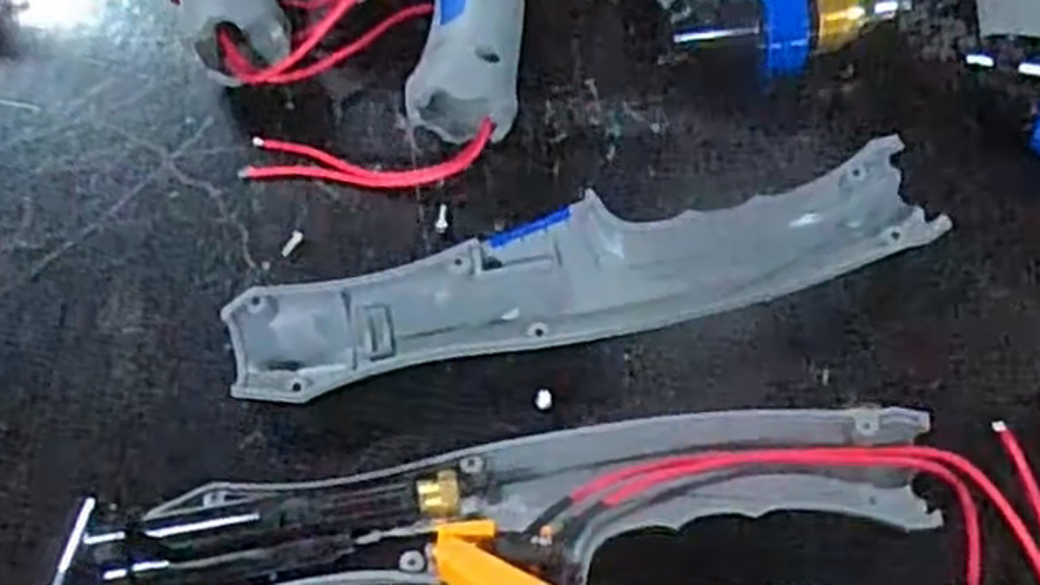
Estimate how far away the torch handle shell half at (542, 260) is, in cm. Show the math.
Endpoints: (235, 365), (944, 214)
True size ~ 23.6 cm
Size in the image = sqrt((944 - 235)**2 + (365 - 214)**2) = 725 px
Focal length ~ 1040 px
Depth = focal length * true size / size in the image = 1040 * 23.6 / 725 = 33.9 cm
